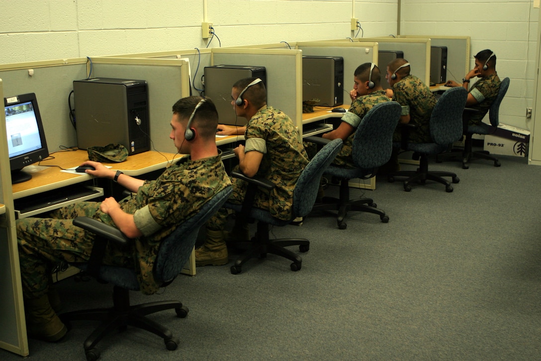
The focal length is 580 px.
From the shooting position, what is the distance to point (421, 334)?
7.84ft

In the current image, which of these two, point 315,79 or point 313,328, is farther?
point 315,79

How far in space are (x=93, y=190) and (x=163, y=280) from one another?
2.14 feet

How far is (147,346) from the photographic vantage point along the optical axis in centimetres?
232

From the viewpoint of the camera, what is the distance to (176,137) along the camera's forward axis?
2.20m

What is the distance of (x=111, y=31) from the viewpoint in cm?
333

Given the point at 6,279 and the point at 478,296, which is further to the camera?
the point at 478,296

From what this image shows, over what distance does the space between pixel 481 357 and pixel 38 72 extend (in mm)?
2365

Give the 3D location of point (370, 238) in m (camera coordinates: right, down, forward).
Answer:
(0.60, 0.35, 3.50)

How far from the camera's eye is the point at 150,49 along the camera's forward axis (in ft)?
11.8

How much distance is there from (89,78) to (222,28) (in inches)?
51.0

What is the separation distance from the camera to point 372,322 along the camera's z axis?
8.18 ft

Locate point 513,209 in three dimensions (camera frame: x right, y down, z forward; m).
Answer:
(1.68, 0.20, 4.01)

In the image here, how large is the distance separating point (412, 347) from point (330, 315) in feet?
1.32

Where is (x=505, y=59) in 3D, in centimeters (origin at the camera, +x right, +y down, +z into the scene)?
(235, -121, 580)

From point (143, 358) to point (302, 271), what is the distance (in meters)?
1.05

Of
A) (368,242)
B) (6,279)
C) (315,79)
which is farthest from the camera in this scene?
(315,79)

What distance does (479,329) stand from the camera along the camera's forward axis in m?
2.43

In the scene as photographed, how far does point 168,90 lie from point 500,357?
1.89m

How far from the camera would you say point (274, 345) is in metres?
2.32

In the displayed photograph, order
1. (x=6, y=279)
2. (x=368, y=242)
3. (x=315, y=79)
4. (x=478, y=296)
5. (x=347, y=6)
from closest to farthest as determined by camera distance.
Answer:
(x=6, y=279) < (x=478, y=296) < (x=368, y=242) < (x=315, y=79) < (x=347, y=6)

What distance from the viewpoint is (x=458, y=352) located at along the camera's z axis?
2260 mm

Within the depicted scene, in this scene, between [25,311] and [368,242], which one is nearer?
[25,311]
